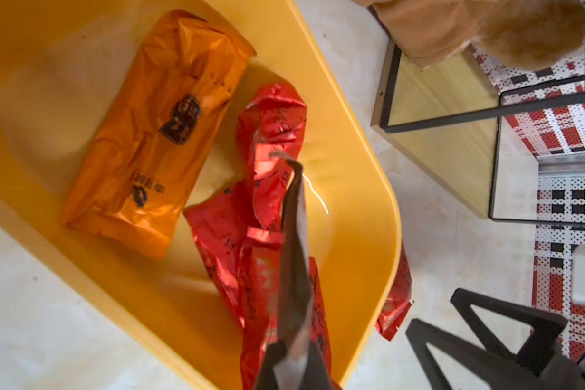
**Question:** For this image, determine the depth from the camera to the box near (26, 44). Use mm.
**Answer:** It's 147 mm away.

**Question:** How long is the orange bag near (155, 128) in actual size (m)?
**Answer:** Best guess, 0.124 m.

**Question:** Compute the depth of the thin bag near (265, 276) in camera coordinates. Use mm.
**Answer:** Its depth is about 180 mm.

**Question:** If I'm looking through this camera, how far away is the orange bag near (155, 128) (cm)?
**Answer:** The depth is 18.0 cm.

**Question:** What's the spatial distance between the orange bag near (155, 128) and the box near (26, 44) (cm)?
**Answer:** I get 6.5 cm.

